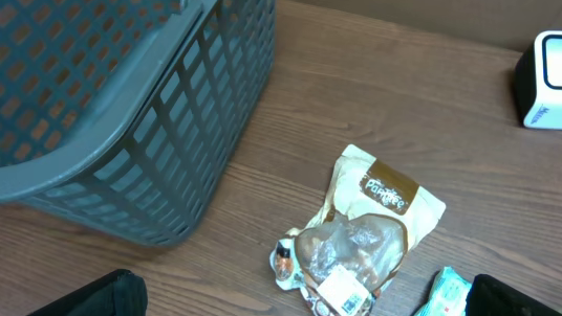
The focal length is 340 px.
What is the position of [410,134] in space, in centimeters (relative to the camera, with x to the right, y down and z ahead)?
(19.6, -3.6, 50.4)

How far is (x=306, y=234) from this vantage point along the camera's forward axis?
15.79 inches

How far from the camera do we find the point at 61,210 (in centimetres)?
26.3

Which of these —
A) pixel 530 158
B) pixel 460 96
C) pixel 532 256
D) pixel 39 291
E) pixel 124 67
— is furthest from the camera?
pixel 124 67

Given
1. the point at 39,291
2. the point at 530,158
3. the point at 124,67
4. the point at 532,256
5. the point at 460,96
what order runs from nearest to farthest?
1. the point at 532,256
2. the point at 39,291
3. the point at 530,158
4. the point at 460,96
5. the point at 124,67

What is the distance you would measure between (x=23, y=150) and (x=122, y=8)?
0.256 metres

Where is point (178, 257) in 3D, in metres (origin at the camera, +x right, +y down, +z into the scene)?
(-0.128, 0.126, 0.433)

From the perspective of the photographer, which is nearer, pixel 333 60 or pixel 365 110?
pixel 365 110

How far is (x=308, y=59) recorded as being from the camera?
594mm

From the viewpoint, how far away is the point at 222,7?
307 millimetres

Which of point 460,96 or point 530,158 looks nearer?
point 530,158

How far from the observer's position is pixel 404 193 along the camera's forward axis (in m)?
0.430

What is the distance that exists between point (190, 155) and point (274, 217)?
0.536 feet

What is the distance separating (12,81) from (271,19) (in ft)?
1.025

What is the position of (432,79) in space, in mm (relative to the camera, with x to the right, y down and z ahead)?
(253, -132, 556)

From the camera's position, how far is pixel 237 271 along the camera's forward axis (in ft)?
1.377

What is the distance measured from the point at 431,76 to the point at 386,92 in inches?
3.42

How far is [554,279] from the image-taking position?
385 mm

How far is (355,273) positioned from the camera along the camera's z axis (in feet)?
1.229

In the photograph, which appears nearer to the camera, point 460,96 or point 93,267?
point 93,267

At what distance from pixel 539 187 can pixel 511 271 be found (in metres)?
0.135

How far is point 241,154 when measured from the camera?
50.4 cm

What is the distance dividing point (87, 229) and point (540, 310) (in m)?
0.506
